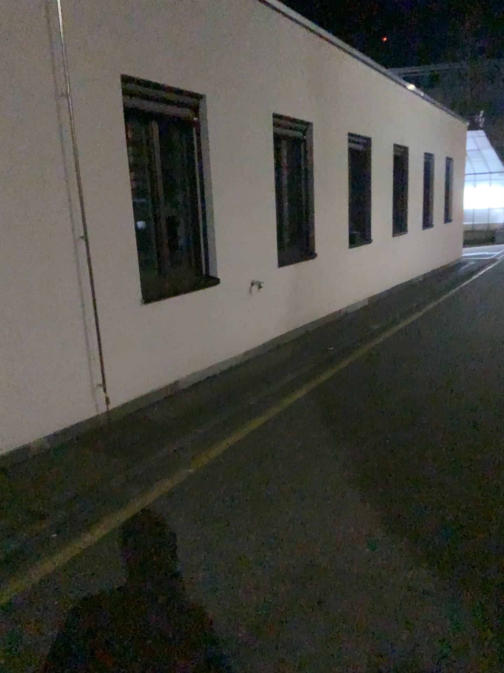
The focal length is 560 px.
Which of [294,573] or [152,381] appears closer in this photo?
[294,573]

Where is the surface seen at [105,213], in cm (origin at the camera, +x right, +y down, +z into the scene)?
(-108, -86, 413)

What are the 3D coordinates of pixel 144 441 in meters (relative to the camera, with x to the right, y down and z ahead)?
(-0.76, 0.80, 3.97)

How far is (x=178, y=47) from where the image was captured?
15.9ft

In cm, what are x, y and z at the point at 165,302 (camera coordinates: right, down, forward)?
(-74, -23, 485)

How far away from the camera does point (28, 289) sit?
3.59 m

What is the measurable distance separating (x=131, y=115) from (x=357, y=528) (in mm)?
3588

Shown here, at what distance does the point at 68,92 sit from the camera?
3.75 meters

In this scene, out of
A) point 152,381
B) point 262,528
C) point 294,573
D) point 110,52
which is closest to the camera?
point 294,573

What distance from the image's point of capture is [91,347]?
4.11m

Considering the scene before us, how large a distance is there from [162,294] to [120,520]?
2.32 m

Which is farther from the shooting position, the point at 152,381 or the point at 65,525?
the point at 152,381

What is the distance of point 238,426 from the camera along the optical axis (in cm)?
427

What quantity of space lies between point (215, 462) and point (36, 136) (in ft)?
7.79

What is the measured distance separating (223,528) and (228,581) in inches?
17.0

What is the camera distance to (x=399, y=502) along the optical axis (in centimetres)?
301

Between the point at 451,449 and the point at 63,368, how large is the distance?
2.67 meters

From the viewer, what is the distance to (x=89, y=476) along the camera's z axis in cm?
344

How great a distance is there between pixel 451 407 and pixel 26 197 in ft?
11.2

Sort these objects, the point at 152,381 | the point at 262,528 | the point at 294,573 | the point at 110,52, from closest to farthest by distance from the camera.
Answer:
the point at 294,573
the point at 262,528
the point at 110,52
the point at 152,381

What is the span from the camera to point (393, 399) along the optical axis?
464 cm

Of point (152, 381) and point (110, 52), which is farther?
point (152, 381)

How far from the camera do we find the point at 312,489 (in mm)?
3221
